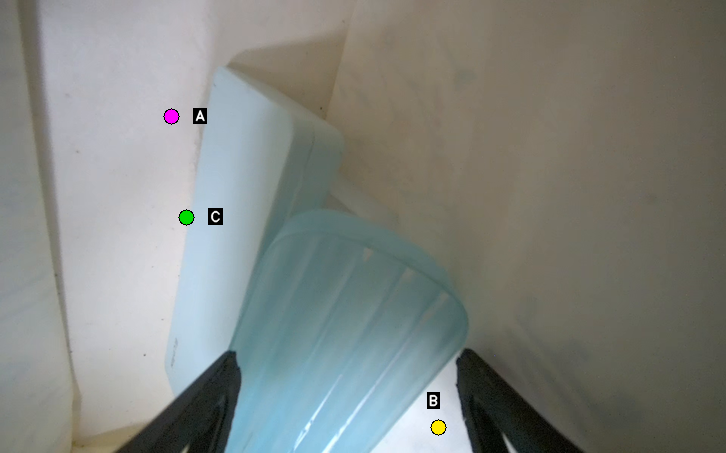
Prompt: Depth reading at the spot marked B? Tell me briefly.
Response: Depth: 0.112 m.

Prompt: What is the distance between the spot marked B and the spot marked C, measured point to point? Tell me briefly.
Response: Looks like 0.164 m.

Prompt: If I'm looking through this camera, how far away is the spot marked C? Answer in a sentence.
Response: I'd estimate 0.146 m.

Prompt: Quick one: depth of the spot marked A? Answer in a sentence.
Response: The camera is 0.121 m from the spot marked A.

